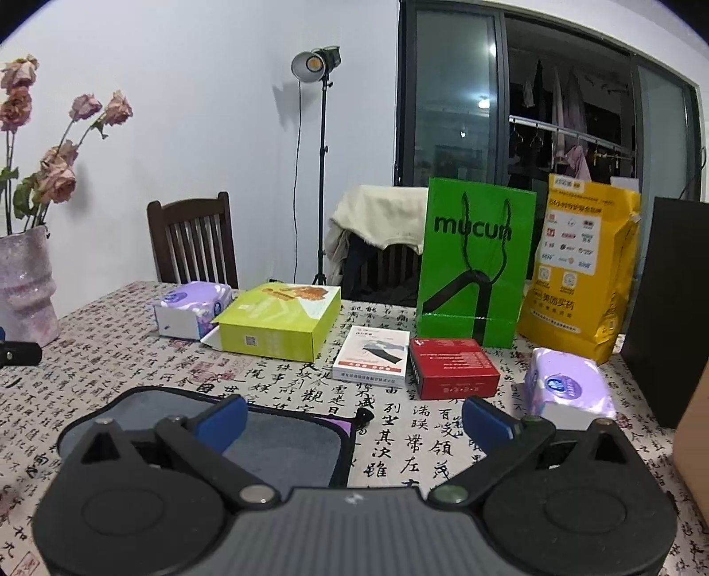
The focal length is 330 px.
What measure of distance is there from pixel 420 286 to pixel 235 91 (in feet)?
4.232

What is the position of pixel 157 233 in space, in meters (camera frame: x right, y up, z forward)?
(-0.633, 0.274, 0.890)

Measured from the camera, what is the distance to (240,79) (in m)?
1.133

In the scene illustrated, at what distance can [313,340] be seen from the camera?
474mm

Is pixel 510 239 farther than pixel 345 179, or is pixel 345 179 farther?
pixel 345 179

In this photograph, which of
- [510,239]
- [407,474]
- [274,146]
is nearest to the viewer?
[407,474]

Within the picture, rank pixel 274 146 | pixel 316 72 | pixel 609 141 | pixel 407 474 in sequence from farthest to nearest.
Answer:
1. pixel 609 141
2. pixel 274 146
3. pixel 316 72
4. pixel 407 474

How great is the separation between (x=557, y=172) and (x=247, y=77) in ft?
8.948

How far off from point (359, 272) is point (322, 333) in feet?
3.055

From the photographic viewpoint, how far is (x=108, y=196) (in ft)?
2.245

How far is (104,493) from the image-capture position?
0.044 metres

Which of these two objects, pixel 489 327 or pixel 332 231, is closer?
pixel 489 327

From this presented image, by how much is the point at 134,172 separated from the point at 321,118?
1164mm

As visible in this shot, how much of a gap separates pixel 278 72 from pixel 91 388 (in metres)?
1.788

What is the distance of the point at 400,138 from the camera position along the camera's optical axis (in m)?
1.786

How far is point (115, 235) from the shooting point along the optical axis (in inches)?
29.28

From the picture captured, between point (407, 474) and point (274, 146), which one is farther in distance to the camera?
point (274, 146)

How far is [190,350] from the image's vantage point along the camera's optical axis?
1.635 feet

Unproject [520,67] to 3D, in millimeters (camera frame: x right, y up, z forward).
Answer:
(1614, 2476, 2205)

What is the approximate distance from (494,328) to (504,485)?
52.6 cm

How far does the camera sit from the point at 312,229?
183.3 centimetres

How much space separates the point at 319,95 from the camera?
156.9 centimetres

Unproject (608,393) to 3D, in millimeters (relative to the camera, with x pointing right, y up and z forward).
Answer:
(301, -89, 301)
